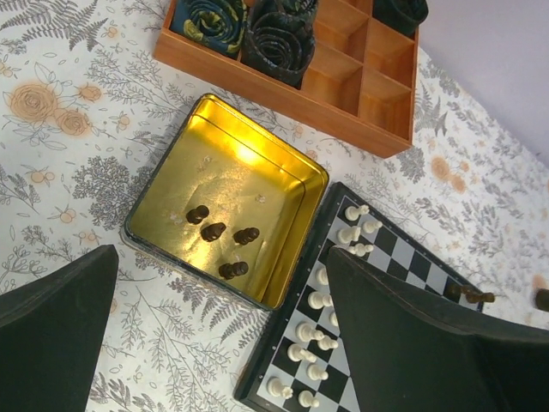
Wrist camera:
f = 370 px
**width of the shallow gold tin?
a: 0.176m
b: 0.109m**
a

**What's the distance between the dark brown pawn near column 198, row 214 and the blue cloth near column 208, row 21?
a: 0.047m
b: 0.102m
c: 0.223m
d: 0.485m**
c

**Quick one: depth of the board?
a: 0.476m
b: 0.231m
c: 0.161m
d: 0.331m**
a

